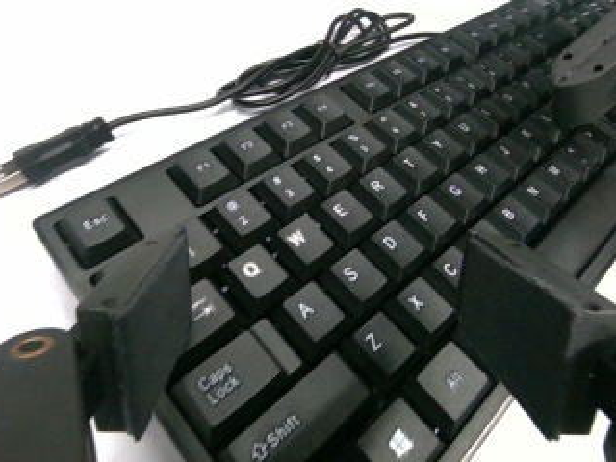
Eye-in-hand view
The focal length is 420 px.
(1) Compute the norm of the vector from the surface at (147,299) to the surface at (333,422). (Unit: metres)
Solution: 0.059
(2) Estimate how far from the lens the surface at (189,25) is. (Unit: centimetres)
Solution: 22.3
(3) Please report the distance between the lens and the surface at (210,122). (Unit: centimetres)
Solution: 18.3
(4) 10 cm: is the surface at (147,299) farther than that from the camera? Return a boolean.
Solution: false
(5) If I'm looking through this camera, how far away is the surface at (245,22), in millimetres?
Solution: 235
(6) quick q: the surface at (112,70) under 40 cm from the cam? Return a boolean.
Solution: true
